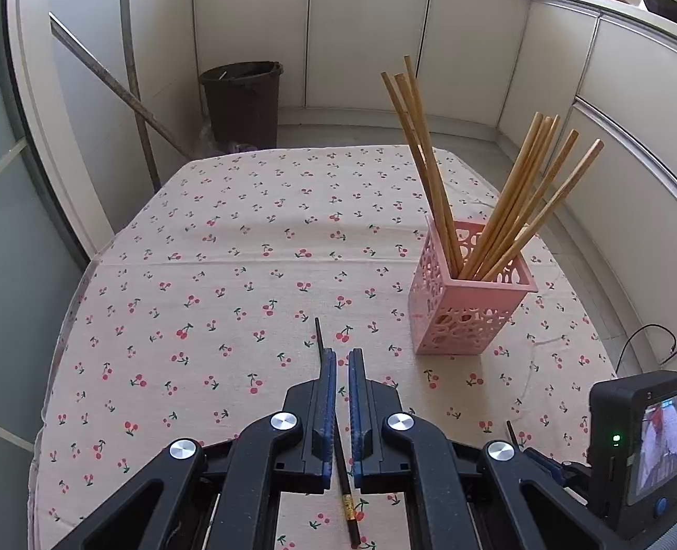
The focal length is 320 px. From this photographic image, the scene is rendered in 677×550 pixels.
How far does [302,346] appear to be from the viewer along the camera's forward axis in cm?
27.8

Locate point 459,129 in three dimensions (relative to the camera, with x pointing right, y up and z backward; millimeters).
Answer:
(507, 616, -1187)

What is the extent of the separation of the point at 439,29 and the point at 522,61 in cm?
35.3

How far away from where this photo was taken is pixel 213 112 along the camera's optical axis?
32.89 inches

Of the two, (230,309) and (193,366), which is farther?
(230,309)

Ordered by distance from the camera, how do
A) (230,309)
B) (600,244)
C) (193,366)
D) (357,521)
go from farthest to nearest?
1. (600,244)
2. (230,309)
3. (193,366)
4. (357,521)

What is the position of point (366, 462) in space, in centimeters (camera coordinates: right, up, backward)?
(0.6, -4.4, -6.6)

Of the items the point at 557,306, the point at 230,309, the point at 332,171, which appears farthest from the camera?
the point at 332,171

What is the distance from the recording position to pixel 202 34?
80.7 centimetres

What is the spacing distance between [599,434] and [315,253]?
1.017 ft

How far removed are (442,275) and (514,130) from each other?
119.7 cm

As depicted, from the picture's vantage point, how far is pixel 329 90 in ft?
3.435

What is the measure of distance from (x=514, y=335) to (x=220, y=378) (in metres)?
0.288

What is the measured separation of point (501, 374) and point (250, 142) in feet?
2.986

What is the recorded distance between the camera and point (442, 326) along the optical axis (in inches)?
9.49

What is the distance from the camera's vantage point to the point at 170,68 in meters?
0.709

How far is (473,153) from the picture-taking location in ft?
3.734

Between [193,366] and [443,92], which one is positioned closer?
[193,366]

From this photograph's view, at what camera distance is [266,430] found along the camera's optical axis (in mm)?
71

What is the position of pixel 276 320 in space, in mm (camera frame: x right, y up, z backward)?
(-58, -43, -294)

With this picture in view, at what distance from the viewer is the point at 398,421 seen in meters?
0.076

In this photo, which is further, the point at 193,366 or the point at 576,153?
the point at 576,153

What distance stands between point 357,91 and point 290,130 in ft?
0.958
